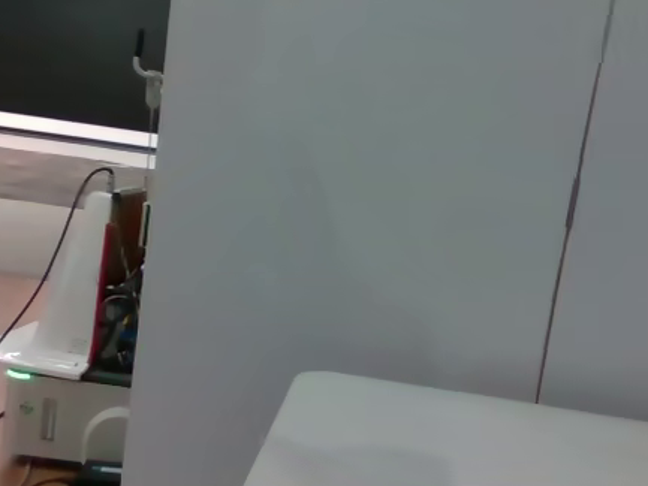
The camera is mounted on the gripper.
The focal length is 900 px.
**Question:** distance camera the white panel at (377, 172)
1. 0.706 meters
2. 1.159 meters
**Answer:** 1.

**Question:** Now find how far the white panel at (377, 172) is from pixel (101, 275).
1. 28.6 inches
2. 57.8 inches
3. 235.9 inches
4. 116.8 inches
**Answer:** 2.

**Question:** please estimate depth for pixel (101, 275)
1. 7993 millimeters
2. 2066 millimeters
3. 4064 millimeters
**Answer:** 2.

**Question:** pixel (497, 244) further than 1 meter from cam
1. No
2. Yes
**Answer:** 1.

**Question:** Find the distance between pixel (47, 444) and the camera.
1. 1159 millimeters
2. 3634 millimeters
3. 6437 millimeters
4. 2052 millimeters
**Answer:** 4.

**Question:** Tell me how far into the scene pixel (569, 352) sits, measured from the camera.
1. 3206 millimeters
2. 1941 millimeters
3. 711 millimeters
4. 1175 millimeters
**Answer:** 3.

